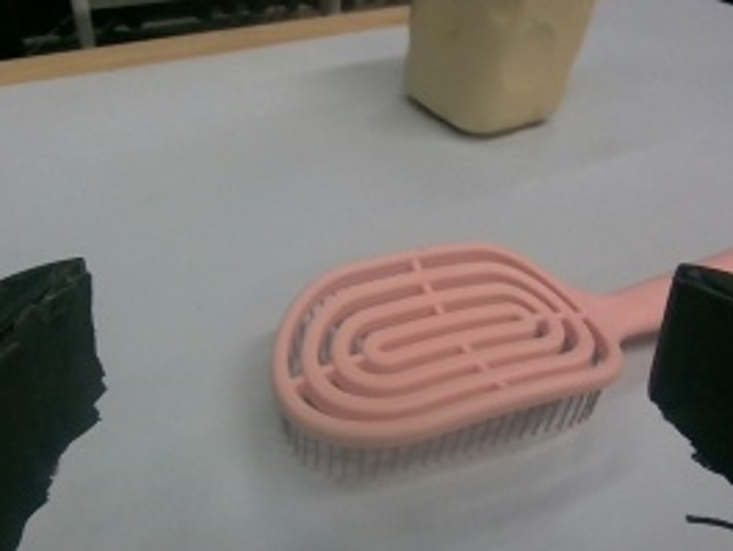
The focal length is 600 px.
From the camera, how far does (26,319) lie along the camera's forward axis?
0.069 m

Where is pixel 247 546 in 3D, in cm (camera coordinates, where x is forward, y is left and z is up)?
(17.2, 3.5, -7.8)

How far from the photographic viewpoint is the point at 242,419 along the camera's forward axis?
0.669 feet

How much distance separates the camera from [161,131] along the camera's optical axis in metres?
0.344

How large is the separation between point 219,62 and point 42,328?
0.396 metres

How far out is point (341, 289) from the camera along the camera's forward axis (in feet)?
0.690

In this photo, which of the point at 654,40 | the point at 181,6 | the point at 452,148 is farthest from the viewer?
the point at 181,6

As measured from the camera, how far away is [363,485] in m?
0.191

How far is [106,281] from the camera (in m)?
0.247

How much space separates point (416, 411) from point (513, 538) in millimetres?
50

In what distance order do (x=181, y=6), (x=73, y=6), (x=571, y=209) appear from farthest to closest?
(x=181, y=6)
(x=73, y=6)
(x=571, y=209)

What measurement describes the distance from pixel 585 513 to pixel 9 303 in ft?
0.588

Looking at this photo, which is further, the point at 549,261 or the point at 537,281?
the point at 549,261

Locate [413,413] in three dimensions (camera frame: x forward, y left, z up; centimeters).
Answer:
(17.7, -1.3, -4.0)

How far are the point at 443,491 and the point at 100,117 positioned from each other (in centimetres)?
29.2

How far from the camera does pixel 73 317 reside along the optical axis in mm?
79

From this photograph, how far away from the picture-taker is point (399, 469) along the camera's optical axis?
197mm

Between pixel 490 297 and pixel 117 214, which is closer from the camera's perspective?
pixel 490 297

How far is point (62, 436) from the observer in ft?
0.253

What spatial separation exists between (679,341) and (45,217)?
0.892ft

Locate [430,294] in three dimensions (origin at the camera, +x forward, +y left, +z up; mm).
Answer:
(211, -21, -7)

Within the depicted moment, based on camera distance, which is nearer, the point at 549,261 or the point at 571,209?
the point at 549,261

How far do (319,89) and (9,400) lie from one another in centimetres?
36.4
